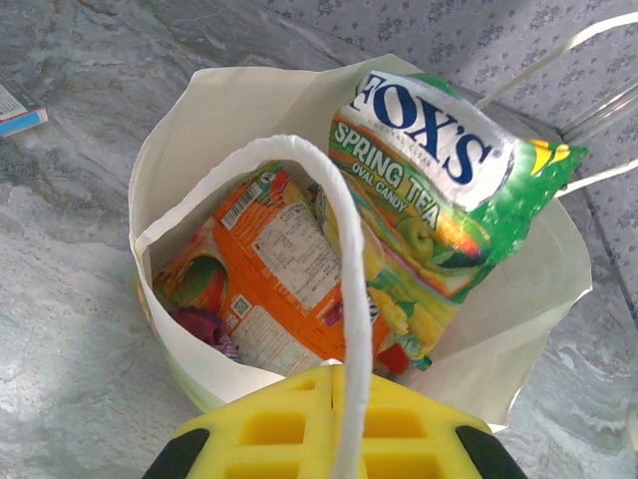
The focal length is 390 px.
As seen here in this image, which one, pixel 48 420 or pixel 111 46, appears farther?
pixel 111 46

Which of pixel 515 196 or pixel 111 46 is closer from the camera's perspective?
pixel 515 196

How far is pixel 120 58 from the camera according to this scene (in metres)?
0.437

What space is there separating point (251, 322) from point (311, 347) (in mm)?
42

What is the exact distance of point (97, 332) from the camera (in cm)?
31.9

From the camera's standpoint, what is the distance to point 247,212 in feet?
0.867

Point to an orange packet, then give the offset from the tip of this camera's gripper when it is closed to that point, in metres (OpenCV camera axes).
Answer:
(284, 270), offset (-0.026, -0.016, 0.154)

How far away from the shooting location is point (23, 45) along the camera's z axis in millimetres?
392

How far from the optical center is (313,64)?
1.927 ft

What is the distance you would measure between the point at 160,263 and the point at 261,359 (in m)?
0.107

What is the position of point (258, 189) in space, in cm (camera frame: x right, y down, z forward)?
(-4.4, -3.5, 26.6)

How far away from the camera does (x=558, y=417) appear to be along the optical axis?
51.4cm

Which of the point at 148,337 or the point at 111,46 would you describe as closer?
the point at 148,337

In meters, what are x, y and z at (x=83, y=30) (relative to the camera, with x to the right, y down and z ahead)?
(-0.268, -0.233, 0.430)

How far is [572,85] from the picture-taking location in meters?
0.801

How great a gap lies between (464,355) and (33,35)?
0.509 meters

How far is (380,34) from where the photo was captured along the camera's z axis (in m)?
0.672

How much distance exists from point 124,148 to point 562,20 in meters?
0.733
